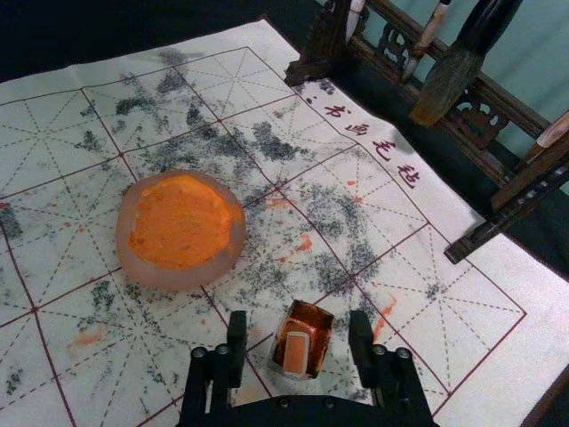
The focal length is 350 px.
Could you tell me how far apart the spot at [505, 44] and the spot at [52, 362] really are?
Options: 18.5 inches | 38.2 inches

18.5 inches

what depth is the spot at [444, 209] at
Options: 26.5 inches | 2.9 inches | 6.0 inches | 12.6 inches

12.6 inches

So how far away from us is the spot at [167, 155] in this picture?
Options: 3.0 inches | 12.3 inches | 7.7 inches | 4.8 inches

12.3 inches

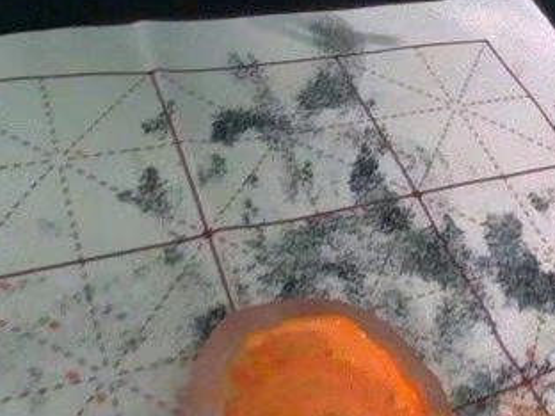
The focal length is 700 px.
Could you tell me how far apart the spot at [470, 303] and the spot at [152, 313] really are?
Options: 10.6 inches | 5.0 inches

5.0 inches

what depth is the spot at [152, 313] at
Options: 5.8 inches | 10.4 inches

10.4 inches

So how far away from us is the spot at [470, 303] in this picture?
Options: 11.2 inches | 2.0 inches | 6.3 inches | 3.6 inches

11.2 inches

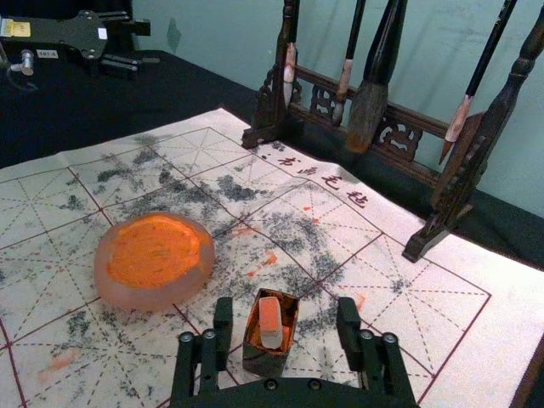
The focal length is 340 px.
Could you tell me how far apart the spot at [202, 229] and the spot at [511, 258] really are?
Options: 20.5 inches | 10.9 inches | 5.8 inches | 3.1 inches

10.9 inches

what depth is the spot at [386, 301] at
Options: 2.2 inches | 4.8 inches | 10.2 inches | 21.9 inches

10.2 inches

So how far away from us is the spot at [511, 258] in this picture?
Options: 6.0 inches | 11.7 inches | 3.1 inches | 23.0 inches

11.7 inches

